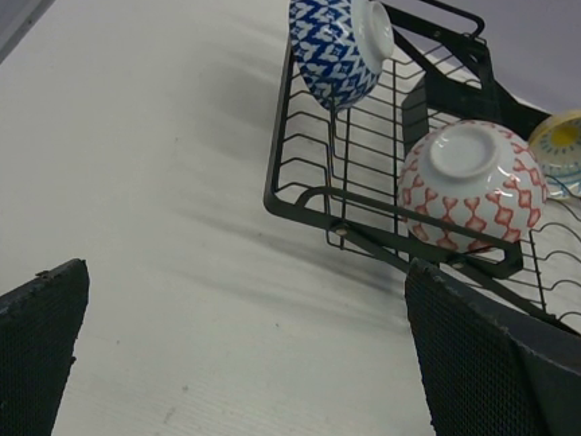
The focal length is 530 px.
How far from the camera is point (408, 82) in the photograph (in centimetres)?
67.1

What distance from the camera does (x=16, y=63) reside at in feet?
1.592

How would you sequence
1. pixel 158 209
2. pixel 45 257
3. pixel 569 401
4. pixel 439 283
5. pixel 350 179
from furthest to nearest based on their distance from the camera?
1. pixel 350 179
2. pixel 158 209
3. pixel 45 257
4. pixel 439 283
5. pixel 569 401

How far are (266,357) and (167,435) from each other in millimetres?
99

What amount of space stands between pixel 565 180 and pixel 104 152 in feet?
1.746

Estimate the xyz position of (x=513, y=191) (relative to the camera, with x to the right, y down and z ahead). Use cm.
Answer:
(16.1, -1.9, 38.4)

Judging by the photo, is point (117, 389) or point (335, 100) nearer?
point (117, 389)

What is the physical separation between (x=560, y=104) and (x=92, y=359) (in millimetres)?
701

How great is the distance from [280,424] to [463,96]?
41.9 cm

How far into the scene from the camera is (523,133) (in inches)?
24.46

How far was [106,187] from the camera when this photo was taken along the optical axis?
0.457m

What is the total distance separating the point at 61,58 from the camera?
50.6 centimetres

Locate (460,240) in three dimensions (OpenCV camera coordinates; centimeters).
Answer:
(12.6, 1.6, 39.4)

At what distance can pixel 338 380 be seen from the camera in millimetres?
445

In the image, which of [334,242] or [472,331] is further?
[334,242]

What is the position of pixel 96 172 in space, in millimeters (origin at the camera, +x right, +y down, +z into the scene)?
(-174, -40, 460)

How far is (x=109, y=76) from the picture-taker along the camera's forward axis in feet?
1.688

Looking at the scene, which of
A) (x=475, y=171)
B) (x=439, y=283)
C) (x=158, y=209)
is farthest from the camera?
(x=158, y=209)

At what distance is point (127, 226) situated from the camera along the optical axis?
17.56 inches

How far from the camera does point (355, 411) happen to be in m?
0.438

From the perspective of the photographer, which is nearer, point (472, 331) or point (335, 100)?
point (472, 331)

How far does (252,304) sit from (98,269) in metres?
0.131

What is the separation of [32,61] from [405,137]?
0.386 metres
